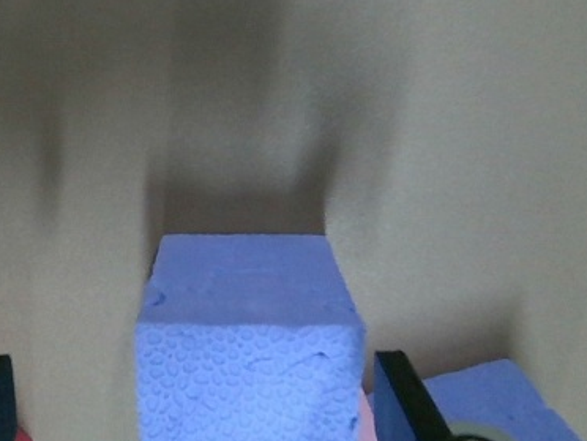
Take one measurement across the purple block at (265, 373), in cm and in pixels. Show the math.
Actual size ≈ 5.9 cm
Edges: (138, 373), (360, 373)
Size in pixels = 360 − 138 = 222 px
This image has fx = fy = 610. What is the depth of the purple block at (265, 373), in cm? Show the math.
Depth = focal length × actual size / size in pixels = 610 × 5.9 / 222 = 16.2 cm
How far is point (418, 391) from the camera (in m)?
0.129
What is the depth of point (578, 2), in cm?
20.3
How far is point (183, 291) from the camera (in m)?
0.176
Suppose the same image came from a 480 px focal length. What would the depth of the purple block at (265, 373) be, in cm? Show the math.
Depth = focal length × actual size / size in pixels = 480 × 5.9 / 222 = 12.8 cm
